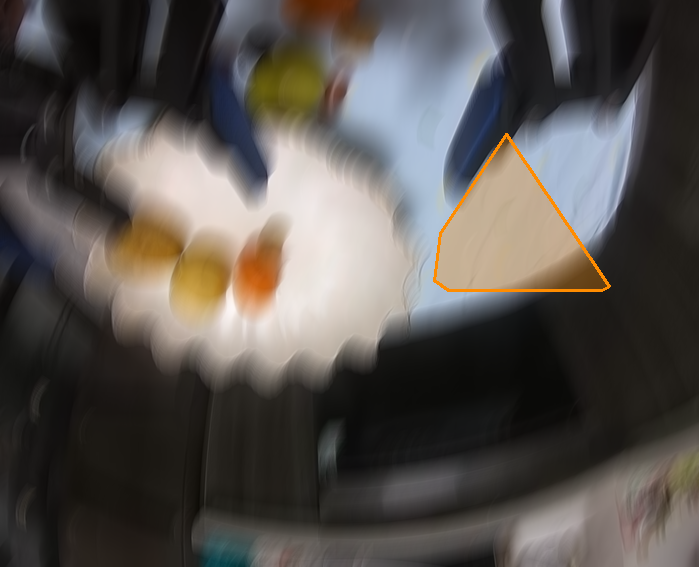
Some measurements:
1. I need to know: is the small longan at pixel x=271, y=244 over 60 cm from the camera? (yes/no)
No
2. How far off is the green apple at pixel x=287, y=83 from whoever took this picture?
13.7 cm
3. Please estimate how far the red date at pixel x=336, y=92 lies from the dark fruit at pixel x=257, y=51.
5.9 cm
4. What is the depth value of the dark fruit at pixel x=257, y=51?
14.3 cm
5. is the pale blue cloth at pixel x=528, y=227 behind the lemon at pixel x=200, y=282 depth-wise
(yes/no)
Yes
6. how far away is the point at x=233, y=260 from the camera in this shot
27.7 cm
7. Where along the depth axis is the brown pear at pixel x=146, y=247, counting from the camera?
20.9 cm
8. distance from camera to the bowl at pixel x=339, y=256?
28.1 cm
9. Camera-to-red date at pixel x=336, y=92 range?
16.7 cm
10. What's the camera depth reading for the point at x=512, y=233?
27.8 cm
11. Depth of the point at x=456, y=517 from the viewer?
43.5 cm
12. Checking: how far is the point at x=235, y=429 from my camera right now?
70.2 cm
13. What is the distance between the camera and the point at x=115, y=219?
9.6 cm
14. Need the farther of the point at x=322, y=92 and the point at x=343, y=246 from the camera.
The point at x=343, y=246
